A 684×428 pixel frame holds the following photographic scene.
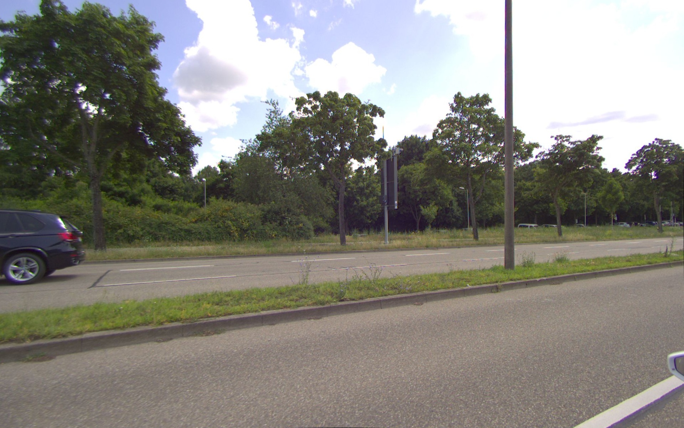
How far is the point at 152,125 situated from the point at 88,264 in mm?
8989

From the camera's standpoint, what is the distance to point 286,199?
26.2 m

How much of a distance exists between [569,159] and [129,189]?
129 feet

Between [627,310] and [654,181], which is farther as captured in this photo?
[654,181]

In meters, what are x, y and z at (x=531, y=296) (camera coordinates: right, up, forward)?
(3.56, -1.47, 6.68)

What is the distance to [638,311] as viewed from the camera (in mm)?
5769

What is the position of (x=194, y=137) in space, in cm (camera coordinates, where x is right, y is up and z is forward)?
(-753, 383, 1760)

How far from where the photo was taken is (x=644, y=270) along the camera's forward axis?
10.3 meters

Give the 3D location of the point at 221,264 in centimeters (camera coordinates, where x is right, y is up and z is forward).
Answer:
(-432, -159, 1224)

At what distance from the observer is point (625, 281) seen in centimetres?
841

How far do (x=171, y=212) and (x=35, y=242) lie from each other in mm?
14941

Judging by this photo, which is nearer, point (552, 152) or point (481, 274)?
point (481, 274)

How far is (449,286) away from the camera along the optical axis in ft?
22.3

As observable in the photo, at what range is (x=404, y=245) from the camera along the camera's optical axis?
21813 mm

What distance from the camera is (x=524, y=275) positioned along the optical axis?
8.07 meters

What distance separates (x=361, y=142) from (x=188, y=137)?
8784mm

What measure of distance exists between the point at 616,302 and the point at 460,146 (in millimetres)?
20584

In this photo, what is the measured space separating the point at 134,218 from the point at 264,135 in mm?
9228

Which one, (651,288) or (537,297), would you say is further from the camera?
(651,288)

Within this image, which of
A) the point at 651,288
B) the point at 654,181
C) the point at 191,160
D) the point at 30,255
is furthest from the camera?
the point at 654,181

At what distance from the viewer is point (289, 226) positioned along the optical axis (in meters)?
25.5

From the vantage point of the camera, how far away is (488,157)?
27230mm

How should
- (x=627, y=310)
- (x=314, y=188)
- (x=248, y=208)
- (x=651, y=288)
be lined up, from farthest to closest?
1. (x=314, y=188)
2. (x=248, y=208)
3. (x=651, y=288)
4. (x=627, y=310)
